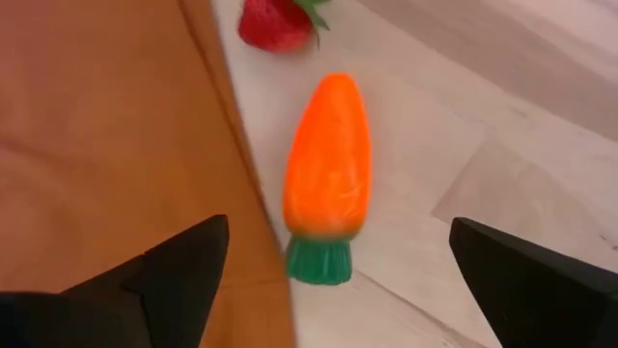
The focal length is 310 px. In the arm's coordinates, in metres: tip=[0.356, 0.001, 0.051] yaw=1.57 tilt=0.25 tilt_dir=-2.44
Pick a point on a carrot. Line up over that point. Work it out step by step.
Carrot: at (328, 179)
Spot straight below the gripper: (340, 215)
Gap right in the image ≈ -0.004 m
Gap up in the image ≈ 0.015 m
Image right, in the arm's axes = (cos(yaw), sin(yaw)) = (cos(1.57), sin(1.57)) = (0.001, 1.000)
Image up, in the arm's axes = (-sin(yaw), cos(yaw)) = (-1.000, 0.001)
Move = gap right * image right + gap up * image up = -0.004 * (0.001, 1.000) + 0.015 * (-1.000, 0.001) = (-0.015, -0.004) m
New position = tip + move = (0.356, 0.001) + (-0.015, -0.004) = (0.341, -0.003) m
Distance to move = sqrt((-0.015)^2 + (-0.004)^2) = 0.016 m
Lined up before the move (within 0.02 m)? 0.016 < 0.02, so yes
